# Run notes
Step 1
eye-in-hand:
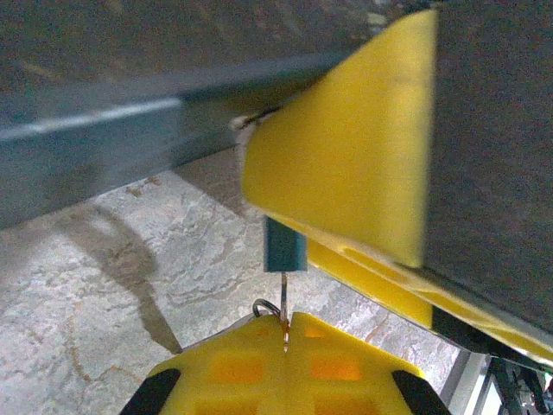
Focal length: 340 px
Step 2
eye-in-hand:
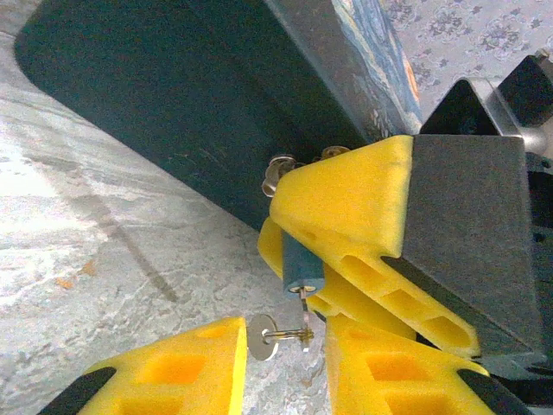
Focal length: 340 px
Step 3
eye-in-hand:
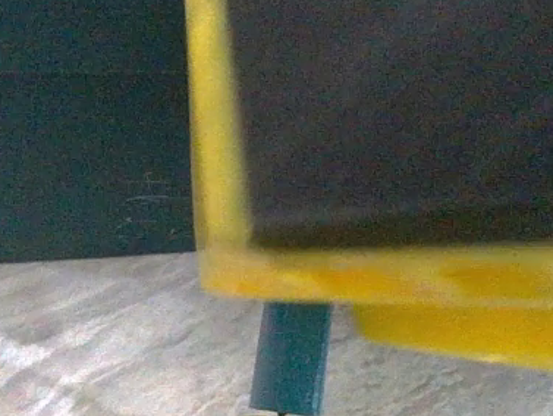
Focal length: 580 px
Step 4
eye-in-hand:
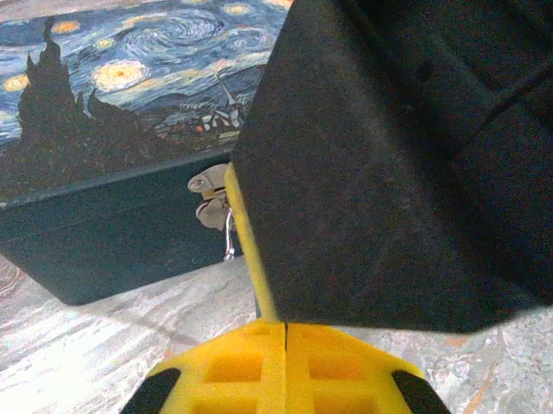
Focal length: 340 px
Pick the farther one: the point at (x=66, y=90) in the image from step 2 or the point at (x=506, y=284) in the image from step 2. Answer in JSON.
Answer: {"result": "point at (x=66, y=90) in the image from step 2"}
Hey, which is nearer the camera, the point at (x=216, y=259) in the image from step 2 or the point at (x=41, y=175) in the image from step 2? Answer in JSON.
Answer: {"result": "point at (x=41, y=175) in the image from step 2"}
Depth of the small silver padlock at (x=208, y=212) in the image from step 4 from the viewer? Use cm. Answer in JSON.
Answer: {"result_cm": 13.6}
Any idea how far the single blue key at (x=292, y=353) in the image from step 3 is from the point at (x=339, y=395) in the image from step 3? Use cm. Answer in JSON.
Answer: {"result_cm": 4.8}
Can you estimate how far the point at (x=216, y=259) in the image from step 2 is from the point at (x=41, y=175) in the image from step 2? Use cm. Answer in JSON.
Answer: {"result_cm": 7.2}
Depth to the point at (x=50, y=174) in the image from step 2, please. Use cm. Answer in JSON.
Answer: {"result_cm": 9.8}
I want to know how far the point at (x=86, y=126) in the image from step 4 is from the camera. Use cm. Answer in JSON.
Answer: {"result_cm": 12.1}
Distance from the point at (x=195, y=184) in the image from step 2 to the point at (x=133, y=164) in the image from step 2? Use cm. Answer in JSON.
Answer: {"result_cm": 2.6}
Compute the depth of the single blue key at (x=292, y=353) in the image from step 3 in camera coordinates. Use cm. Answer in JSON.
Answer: {"result_cm": 8.6}
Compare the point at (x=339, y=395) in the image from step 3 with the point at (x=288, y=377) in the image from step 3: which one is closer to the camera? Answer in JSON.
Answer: {"result": "point at (x=288, y=377) in the image from step 3"}
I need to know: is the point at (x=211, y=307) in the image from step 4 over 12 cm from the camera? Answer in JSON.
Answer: {"result": true}
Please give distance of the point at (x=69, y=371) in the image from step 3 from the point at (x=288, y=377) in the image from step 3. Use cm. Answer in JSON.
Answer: {"result_cm": 5.9}
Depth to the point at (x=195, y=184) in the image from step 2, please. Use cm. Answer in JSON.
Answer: {"result_cm": 14.0}
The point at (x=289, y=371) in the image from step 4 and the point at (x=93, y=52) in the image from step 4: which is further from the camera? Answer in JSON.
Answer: {"result": "point at (x=93, y=52) in the image from step 4"}
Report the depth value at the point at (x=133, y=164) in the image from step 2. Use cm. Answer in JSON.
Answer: {"result_cm": 12.2}
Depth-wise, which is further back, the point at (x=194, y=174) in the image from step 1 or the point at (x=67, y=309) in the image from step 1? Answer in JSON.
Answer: {"result": "point at (x=194, y=174) in the image from step 1"}
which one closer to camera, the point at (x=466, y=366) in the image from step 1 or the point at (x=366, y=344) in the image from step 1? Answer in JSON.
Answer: {"result": "point at (x=366, y=344) in the image from step 1"}
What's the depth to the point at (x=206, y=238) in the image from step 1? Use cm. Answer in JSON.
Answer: {"result_cm": 11.7}
